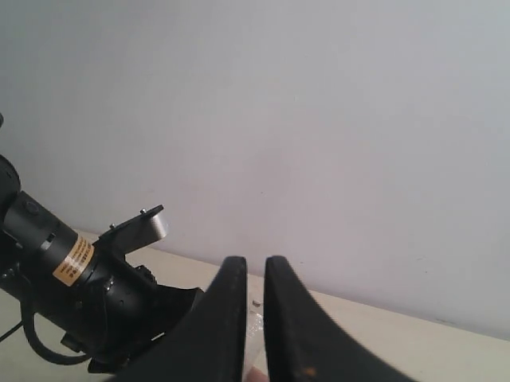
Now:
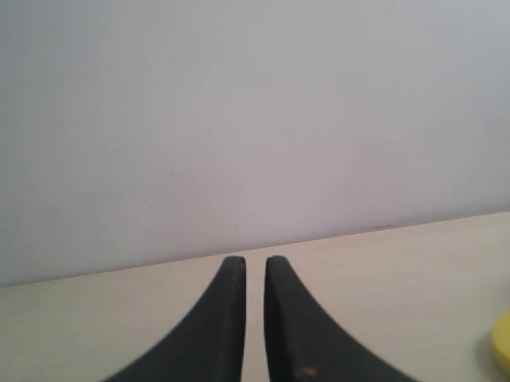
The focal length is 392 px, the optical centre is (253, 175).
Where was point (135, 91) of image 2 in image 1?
[259, 111]
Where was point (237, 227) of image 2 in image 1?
[302, 263]
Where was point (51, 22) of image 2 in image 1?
[211, 30]
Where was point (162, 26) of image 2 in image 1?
[304, 63]
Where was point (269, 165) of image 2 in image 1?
[355, 219]
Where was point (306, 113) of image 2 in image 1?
[410, 185]
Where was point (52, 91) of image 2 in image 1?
[190, 87]
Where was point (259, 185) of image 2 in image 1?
[338, 233]
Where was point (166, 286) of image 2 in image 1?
hidden
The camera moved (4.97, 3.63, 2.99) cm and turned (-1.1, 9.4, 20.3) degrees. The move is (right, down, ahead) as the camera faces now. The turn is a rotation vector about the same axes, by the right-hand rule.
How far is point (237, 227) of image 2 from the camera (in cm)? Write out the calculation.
Match in image 1: (302, 263)
Lens distortion: small
With the camera's turn undone = (302, 263) rotated by (1.1, -9.4, -20.3) degrees = (264, 243)
Parallax in x = 264 - 237 = 27 px
Pixels from centre = 264 - 253 = 11 px
Depth = (focal length * move right - pixels from centre * move ahead) / parallax = (392 * 4.97 - 11 * 2.99) / 27 = (1948.24 - 32.89) / 27 = 1915.35 / 27 = 70.9 cm
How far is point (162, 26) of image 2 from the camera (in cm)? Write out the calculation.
Match in image 1: (304, 63)
Lens distortion: small
With the camera's turn undone = (304, 63) rotated by (1.1, -9.4, -20.3) degrees = (197, 55)
Parallax in x = 197 - 162 = 35 px
Pixels from centre = 197 - 253 = -56 px
Depth = (focal length * move right - pixels from centre * move ahead) / parallax = (392 * 4.97 - (-56) * 2.99) / 35 = (1948.24 - (-167.44)) / 35 = 2115.68 / 35 = 60.4 cm
